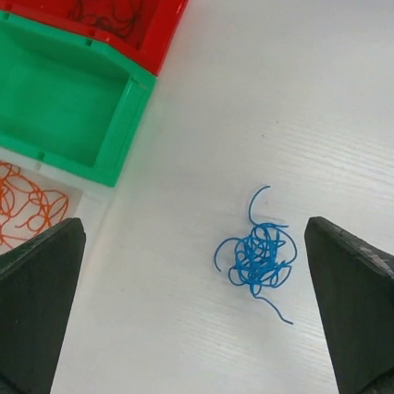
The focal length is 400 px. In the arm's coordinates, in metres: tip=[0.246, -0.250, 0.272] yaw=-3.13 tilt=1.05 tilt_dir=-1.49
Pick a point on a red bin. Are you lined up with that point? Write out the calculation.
Red bin: pixel (170, 19)
Going straight down, the gripper lands at: (229, 231)
Gap right in the image ≈ -0.054 m
Gap up in the image ≈ 0.215 m
Image right, in the arm's axes = (cos(yaw), sin(yaw)) = (cos(-3.13), sin(-3.13)) = (-1.000, -0.012)
Image up, in the arm's axes = (-sin(yaw), cos(yaw)) = (0.012, -1.000)
Move = gap right · image right + gap up · image up = -0.054 · (-1.000, -0.012) + 0.215 · (0.012, -1.000) = (0.057, -0.214) m
Goal = tip + move = (0.246, -0.250) + (0.057, -0.214) = (0.303, -0.464) m
Distance to move = √(0.057² + (-0.214)²) = 0.221 m
Lined up (within 0.02 m)? 0.221 ≥ 0.02, so no
